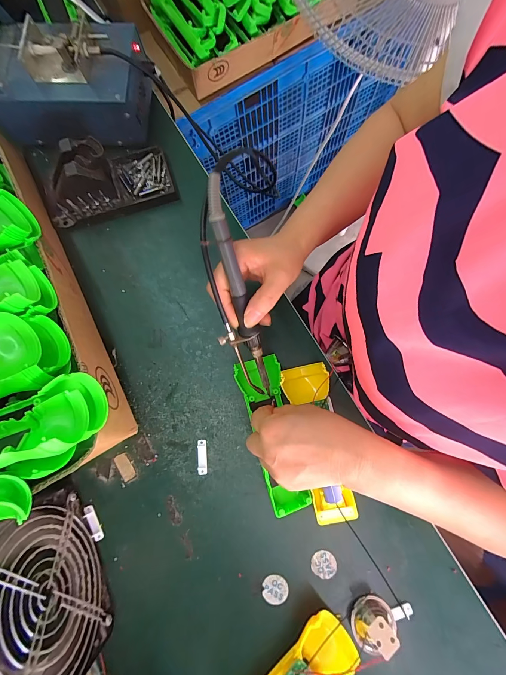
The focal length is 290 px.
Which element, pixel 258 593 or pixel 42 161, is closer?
pixel 258 593

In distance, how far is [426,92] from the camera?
0.26 metres

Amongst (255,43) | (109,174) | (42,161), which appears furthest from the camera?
(255,43)

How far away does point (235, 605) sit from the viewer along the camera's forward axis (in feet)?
0.99

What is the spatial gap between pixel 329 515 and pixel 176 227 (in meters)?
0.38

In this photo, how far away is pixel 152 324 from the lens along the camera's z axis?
1.172ft

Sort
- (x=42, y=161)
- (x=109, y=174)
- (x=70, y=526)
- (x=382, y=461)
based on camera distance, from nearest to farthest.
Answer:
(x=382, y=461) → (x=70, y=526) → (x=109, y=174) → (x=42, y=161)

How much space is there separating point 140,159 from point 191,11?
39.7cm

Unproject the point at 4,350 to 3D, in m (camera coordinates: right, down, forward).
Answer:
(-0.205, 0.010, 0.240)

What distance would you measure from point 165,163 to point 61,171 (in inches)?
4.78

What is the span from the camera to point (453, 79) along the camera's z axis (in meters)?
0.22

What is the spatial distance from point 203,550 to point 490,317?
0.34m

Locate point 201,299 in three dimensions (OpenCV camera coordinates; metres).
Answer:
(-0.064, -0.048, 0.361)

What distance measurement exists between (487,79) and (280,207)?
1.01m

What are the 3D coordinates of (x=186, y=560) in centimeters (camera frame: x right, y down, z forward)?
(-7.0, 23.7, 31.1)

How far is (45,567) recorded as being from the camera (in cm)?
24.9

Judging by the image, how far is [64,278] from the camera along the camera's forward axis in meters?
0.32

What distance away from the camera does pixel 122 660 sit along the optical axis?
298 millimetres

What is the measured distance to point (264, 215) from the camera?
1135mm

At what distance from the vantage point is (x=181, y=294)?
363 millimetres

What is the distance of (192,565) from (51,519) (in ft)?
0.49

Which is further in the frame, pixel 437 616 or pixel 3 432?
pixel 437 616

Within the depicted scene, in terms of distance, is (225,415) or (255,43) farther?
(255,43)
